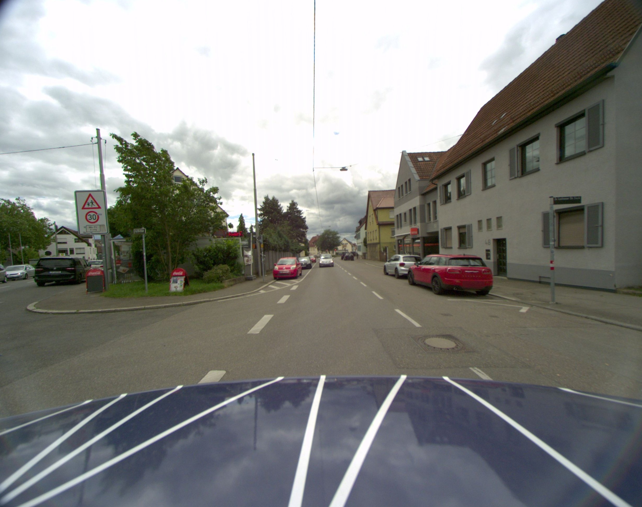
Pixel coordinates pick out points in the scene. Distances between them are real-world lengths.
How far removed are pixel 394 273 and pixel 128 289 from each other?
1400cm

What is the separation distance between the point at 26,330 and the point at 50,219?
265 feet

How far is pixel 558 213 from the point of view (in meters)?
8.65

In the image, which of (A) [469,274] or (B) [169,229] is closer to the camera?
(A) [469,274]

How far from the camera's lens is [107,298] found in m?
9.71

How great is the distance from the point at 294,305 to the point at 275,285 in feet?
19.9

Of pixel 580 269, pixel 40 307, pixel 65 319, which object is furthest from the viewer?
pixel 40 307

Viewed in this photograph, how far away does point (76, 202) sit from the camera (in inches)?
423

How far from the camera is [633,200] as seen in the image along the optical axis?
701 centimetres

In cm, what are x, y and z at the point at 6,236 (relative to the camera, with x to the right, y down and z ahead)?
(-6837, -375, 5275)

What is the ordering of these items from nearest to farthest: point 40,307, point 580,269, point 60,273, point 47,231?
1. point 580,269
2. point 40,307
3. point 60,273
4. point 47,231

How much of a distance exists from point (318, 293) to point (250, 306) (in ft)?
10.0

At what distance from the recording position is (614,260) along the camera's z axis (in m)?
7.09

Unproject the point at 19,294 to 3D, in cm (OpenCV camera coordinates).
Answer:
(-1584, 217, 1271)

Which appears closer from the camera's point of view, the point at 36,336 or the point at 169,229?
the point at 36,336

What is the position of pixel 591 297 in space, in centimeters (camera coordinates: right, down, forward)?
(835, 135, 725)

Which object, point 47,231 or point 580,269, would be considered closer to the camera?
point 580,269

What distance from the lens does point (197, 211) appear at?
1177 centimetres

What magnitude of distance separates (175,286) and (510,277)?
15.0 metres

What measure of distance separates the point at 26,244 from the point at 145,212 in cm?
7263

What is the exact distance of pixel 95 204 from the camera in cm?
1082

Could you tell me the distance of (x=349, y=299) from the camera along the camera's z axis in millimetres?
8328

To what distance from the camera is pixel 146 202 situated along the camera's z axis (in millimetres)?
10612
